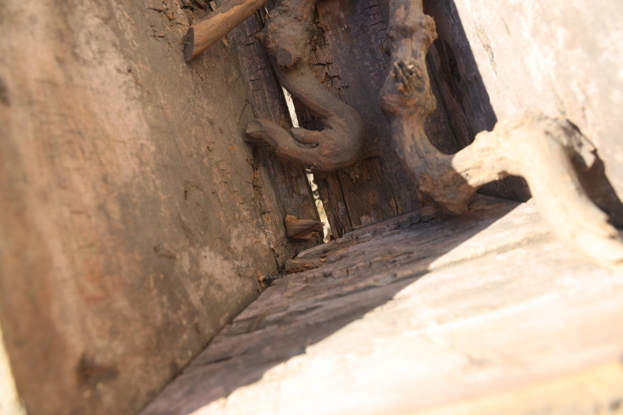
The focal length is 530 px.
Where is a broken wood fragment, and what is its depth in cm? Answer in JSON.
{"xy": [302, 228], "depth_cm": 57.6}
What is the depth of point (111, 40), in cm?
40.5
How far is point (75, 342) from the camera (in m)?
0.32
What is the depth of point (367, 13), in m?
0.59
